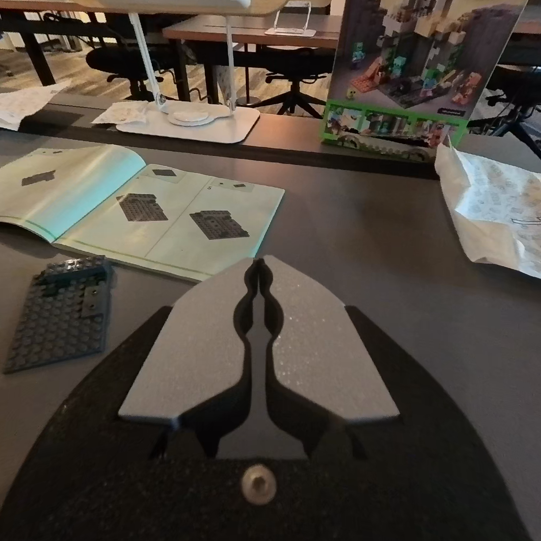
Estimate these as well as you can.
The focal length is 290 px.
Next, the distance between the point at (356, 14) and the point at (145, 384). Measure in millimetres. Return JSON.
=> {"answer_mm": 486}
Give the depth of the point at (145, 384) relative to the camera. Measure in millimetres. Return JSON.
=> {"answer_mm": 68}
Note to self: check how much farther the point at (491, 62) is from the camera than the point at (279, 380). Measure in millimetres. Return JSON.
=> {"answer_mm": 293}
